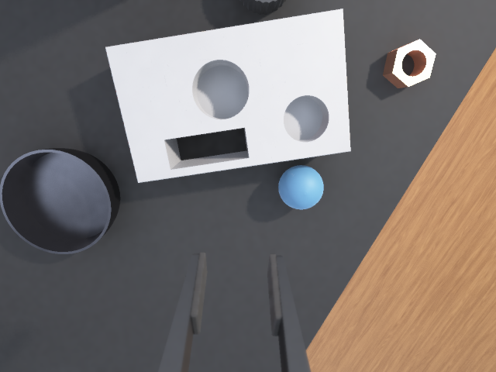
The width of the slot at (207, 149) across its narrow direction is 2.4 centimetres.
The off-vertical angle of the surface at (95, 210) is 90 deg.
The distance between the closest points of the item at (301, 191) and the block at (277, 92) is 1.1 centimetres.
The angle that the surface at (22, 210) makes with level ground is 83 deg.
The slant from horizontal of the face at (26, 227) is 87 deg.
